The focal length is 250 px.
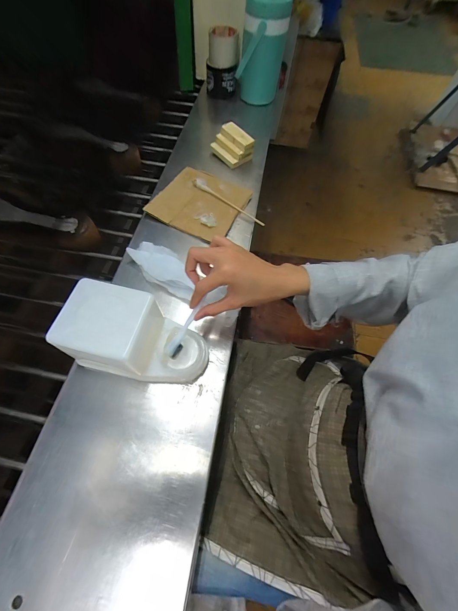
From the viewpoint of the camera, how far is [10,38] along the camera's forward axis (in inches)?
28.22

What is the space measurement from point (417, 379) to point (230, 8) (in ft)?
3.01

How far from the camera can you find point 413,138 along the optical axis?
7.102 ft

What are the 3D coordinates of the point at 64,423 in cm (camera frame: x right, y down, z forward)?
(-23.3, 16.6, 35.1)

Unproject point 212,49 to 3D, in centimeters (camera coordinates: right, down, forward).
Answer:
(-4.7, -69.6, 68.7)

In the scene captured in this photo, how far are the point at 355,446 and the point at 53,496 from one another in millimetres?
389

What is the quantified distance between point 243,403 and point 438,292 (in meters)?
0.33

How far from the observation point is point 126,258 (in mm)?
490

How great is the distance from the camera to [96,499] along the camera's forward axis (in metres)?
0.32

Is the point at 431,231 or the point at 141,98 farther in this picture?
the point at 431,231

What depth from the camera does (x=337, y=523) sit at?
322 mm

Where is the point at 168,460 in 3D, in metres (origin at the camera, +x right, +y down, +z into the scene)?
(-0.083, 0.209, 0.342)

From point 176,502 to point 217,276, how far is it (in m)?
0.29

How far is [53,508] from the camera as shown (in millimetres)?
312

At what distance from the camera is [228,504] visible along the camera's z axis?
1.369 ft

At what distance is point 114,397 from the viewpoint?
36.9 cm

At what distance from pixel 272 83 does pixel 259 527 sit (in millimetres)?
1163

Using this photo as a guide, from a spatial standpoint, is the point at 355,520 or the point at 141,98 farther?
the point at 141,98

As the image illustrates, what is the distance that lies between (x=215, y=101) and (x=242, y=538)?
1051 millimetres

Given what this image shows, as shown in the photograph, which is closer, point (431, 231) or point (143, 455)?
point (143, 455)

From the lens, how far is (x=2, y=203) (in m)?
0.50

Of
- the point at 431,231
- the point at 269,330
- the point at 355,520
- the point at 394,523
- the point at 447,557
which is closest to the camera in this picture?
the point at 447,557

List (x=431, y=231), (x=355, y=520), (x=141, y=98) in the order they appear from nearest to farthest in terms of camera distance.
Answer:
1. (x=355, y=520)
2. (x=141, y=98)
3. (x=431, y=231)
